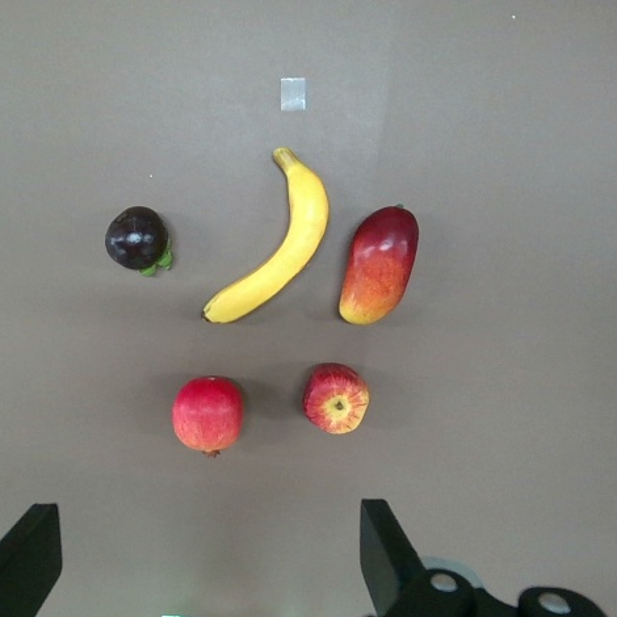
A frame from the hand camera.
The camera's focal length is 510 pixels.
(1) If someone who confuses left with right were asked to point at the object on the right here, which would they point at, the apple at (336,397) or the uniformly red round fruit at (208,410)?
Solution: the uniformly red round fruit
(2) Which side of the apple, left or right in the image, would need padding to protect it from a sideways knock against the uniformly red round fruit at (208,410)?
Solution: left
(3) Suppose the dark red-orange elongated fruit at (382,248) was accidentally set down in the banana's spot. To return it, should it go left or right in this view?
Solution: right
(4) Looking from the camera, on which side of the banana would you fail to find the dark red-orange elongated fruit at (382,248), left or right?
Solution: left
